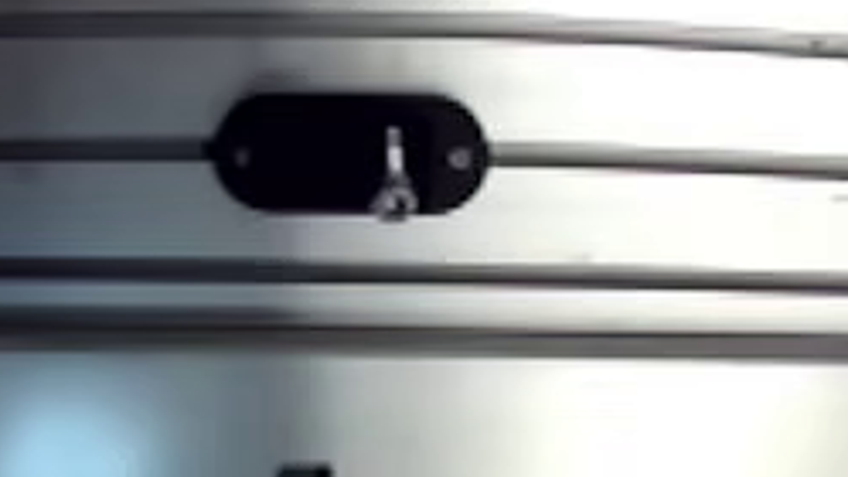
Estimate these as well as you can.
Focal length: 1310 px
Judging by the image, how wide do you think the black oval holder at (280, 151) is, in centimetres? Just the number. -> 4.5
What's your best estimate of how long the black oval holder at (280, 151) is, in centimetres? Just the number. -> 10.9
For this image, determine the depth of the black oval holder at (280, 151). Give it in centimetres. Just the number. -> 49.0
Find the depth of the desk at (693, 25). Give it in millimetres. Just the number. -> 491
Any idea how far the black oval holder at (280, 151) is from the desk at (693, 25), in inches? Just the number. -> 6.5
